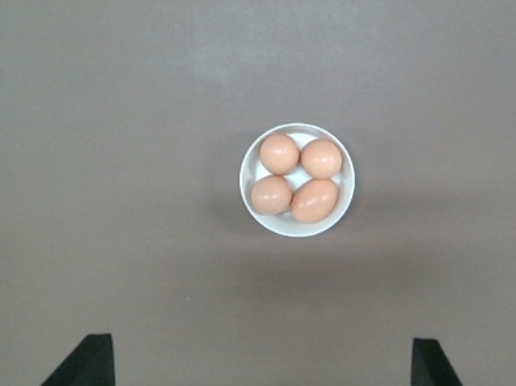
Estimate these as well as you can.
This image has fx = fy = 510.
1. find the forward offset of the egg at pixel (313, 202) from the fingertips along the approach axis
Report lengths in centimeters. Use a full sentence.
Depth-wise, along the approach, the egg at pixel (313, 202) lies in front of the fingers by 35.4 cm.
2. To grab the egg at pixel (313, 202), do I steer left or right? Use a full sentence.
The side of the gripper that the egg at pixel (313, 202) is on is the right.
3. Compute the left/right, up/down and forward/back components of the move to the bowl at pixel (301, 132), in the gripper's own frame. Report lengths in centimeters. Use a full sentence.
The TCP reaches the bowl at pixel (301, 132) after a tool-frame translation of 1.6 cm to the right, 4.9 cm up and 38.7 cm forward.
